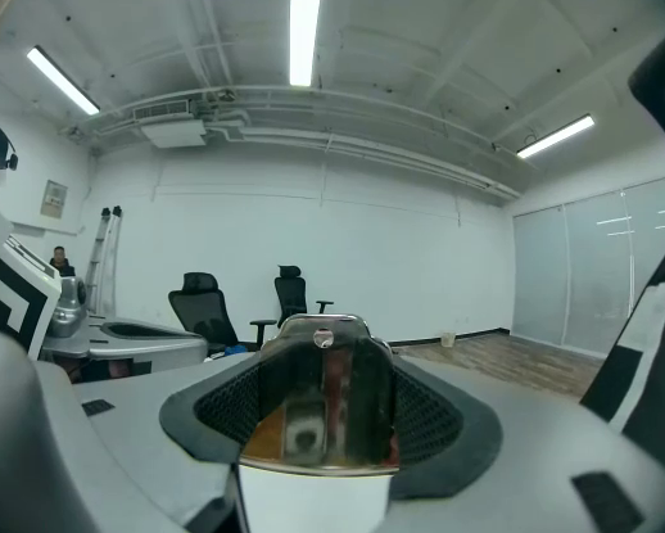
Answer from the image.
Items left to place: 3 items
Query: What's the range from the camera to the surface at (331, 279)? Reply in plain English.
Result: Approximately 268 centimetres.
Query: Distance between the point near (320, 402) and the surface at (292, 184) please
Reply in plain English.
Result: Around 284 centimetres, point to point.
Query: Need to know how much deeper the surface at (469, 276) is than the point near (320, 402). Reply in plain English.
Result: 315 centimetres more distance.
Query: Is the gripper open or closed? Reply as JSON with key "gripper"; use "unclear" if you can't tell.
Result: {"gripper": "unclear"}
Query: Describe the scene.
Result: A wide-angle view shows a mostly empty white room with long ceiling lights, exposed pipes and a wood-look floor. Two black office chairs stand near the back wall, and a person is partly visible at the left. A shiny metal piece fills the lower center, in front of a grey surface with a dark mesh-like recess, and frosted panels line the right side.
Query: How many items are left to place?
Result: 3 items
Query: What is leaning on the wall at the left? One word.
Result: Ladder
